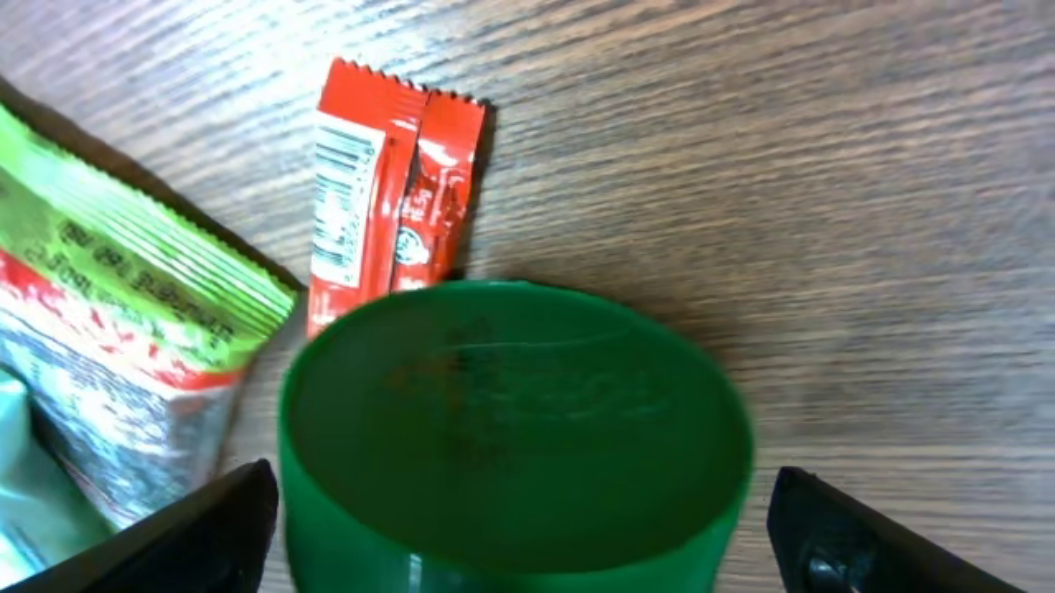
Suppose the camera were aimed squarely at the barcode. Which way, right or left, should it pan to center the green packet at (144, 312)?

left

Would pulling the red-and-white packet at (398, 132) toward the green packet at (144, 312) mean dragging it to the right in the image?

no

Where should a robot be, left or right of the barcode, to push it away from the side edge of the picture it's nearest?

left

Which of the barcode or the green packet at (144, 312) sits with a smaller gap to the image's upper border?

the barcode

